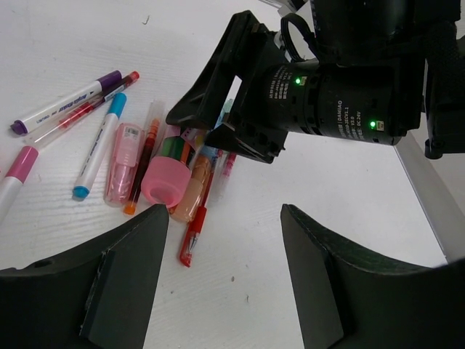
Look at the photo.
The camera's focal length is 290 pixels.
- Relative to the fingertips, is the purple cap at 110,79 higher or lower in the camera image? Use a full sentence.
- The purple cap at 110,79 is higher in the camera image.
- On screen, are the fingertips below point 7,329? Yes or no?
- No.
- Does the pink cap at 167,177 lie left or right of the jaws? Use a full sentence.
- For alignment with the pink cap at 167,177, the direction of travel is left.
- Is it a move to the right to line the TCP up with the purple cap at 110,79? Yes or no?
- No
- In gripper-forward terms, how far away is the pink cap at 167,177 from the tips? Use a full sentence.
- The approach depth from the fingertips to the pink cap at 167,177 is about 8.4cm.
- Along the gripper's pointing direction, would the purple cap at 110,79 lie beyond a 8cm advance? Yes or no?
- Yes
